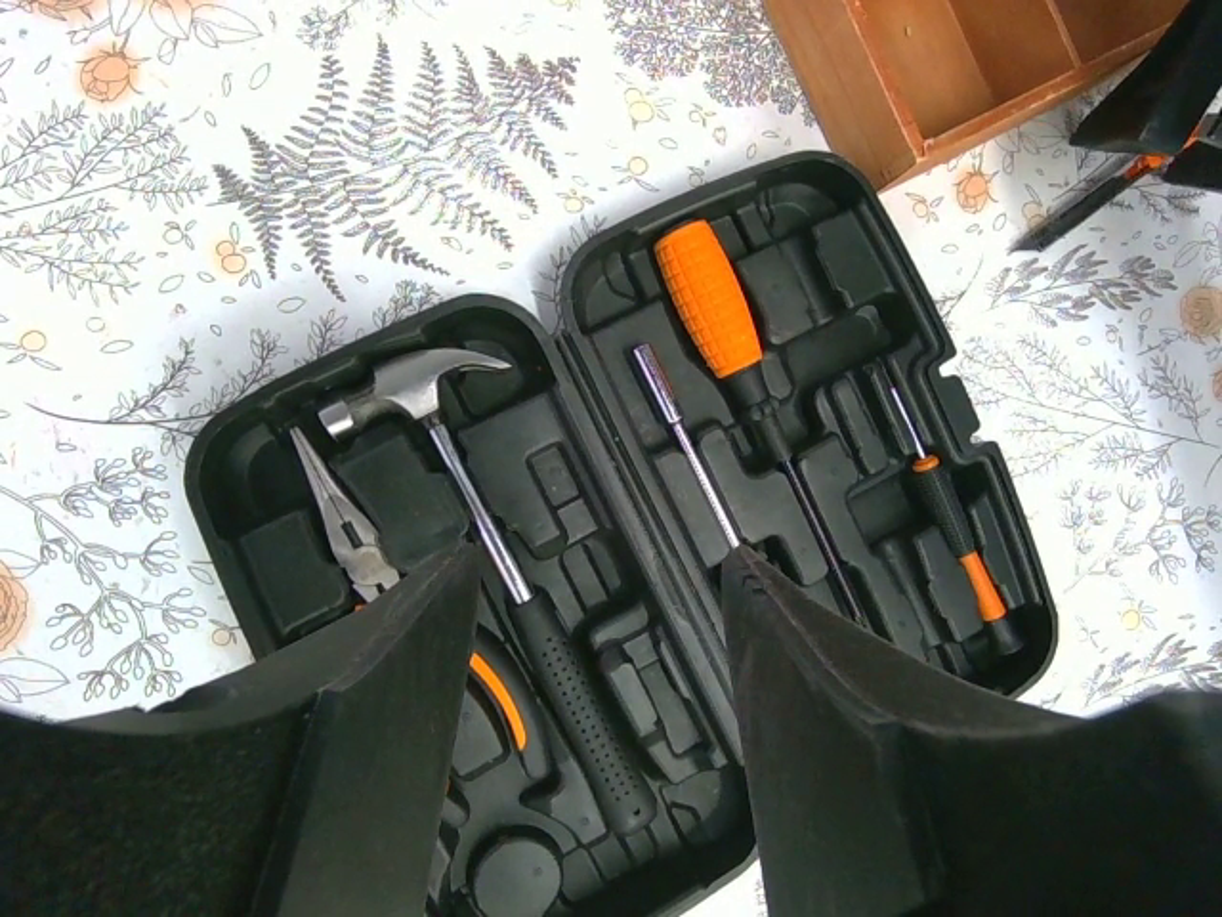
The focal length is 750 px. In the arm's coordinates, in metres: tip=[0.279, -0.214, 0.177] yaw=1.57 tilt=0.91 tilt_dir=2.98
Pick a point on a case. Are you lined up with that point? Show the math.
Case: at (579, 469)
Going straight down, the gripper lands at: (530, 524)
Offset right in the image ≈ 0.019 m
Offset up in the image ≈ 0.021 m
Image right, in the arm's axes = (cos(yaw), sin(yaw)) = (cos(1.57), sin(1.57)) = (0.001, 1.000)
Image up, in the arm's axes = (-sin(yaw), cos(yaw)) = (-1.000, 0.001)
Move = offset right × image right + offset up × image up = 0.019 × (0.001, 1.000) + 0.021 × (-1.000, 0.001) = (-0.021, 0.019) m
Goal = tip + move = (0.279, -0.214) + (-0.021, 0.019) = (0.258, -0.195) m
Distance to move = √((-0.021)² + 0.019²) = 0.028 m
Lined up (within 0.02 m)? 0.028 ≥ 0.02, so no
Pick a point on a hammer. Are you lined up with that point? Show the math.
Hammer: at (405, 386)
Going straight down, the gripper lands at: (530, 524)
Offset right in the image ≈ -0.047 m
Offset up in the image ≈ 0.052 m
Image right, in the arm's axes = (cos(yaw), sin(yaw)) = (cos(1.57), sin(1.57)) = (0.001, 1.000)
Image up, in the arm's axes = (-sin(yaw), cos(yaw)) = (-1.000, 0.001)
Move = offset right × image right + offset up × image up = -0.047 × (0.001, 1.000) + 0.052 × (-1.000, 0.001) = (-0.052, -0.047) m
Goal = tip + move = (0.279, -0.214) + (-0.052, -0.047) = (0.227, -0.261) m
Distance to move = √((-0.052)² + (-0.047)²) = 0.070 m
Lined up (within 0.02 m)? 0.070 ≥ 0.02, so no
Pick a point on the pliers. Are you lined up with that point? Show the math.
Pliers: at (354, 539)
Going straight down, the gripper lands at: (530, 524)
Offset right in the image ≈ -0.066 m
Offset up in the image ≈ -0.005 m
Image right, in the arm's axes = (cos(yaw), sin(yaw)) = (cos(1.57), sin(1.57)) = (0.001, 1.000)
Image up, in the arm's axes = (-sin(yaw), cos(yaw)) = (-1.000, 0.001)
Move = offset right × image right + offset up × image up = -0.066 × (0.001, 1.000) + (-0.005) × (-1.000, 0.001) = (0.005, -0.066) m
Goal = tip + move = (0.279, -0.214) + (0.005, -0.066) = (0.284, -0.280) m
Distance to move = √(0.005² + (-0.066)²) = 0.066 m
Lined up (within 0.02 m)? 0.066 ≥ 0.02, so no
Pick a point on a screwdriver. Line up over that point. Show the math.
Screwdriver: at (936, 488)
Going straight down, the gripper lands at: (530, 524)
Offset right in the image ≈ 0.174 m
Offset up in the image ≈ 0.013 m
Image right, in the arm's axes = (cos(yaw), sin(yaw)) = (cos(1.57), sin(1.57)) = (0.001, 1.000)
Image up, in the arm's axes = (-sin(yaw), cos(yaw)) = (-1.000, 0.001)
Move = offset right × image right + offset up × image up = 0.174 × (0.001, 1.000) + 0.013 × (-1.000, 0.001) = (-0.013, 0.174) m
Goal = tip + move = (0.279, -0.214) + (-0.013, 0.174) = (0.266, -0.040) m
Distance to move = √((-0.013)² + 0.174²) = 0.174 m
Lined up before the move (within 0.02 m)? 0.174 ≥ 0.02, so no
